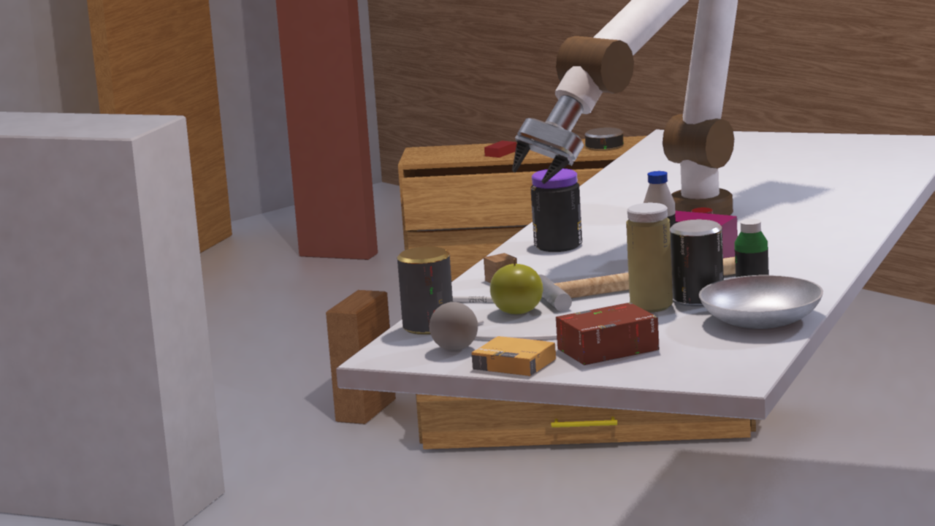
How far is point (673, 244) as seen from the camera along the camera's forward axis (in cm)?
302.5

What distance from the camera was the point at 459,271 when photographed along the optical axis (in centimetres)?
470.0

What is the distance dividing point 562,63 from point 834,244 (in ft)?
1.666

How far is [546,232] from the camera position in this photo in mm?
3344

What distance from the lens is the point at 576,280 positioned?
310.6 centimetres

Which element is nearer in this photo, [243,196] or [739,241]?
[739,241]

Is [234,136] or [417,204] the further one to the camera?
[234,136]

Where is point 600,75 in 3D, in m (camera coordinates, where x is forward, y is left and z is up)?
(3.174, -0.197, 0.279)

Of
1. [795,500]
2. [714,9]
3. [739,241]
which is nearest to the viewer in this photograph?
[739,241]

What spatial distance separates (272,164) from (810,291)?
13.841 feet

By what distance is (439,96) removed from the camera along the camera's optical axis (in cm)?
698.9

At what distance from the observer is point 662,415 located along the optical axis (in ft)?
15.560

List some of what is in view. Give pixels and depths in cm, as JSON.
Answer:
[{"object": "ball", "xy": [453, 326], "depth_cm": 287.5}, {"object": "jar", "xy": [649, 256], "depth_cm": 299.2}]

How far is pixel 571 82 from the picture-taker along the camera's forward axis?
3187 millimetres

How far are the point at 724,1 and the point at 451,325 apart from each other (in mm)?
873

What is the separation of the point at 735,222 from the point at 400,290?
1.814ft

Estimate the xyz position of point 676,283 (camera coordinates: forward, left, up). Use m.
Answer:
(3.039, -0.297, -0.029)

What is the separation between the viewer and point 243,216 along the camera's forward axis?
697.8 cm
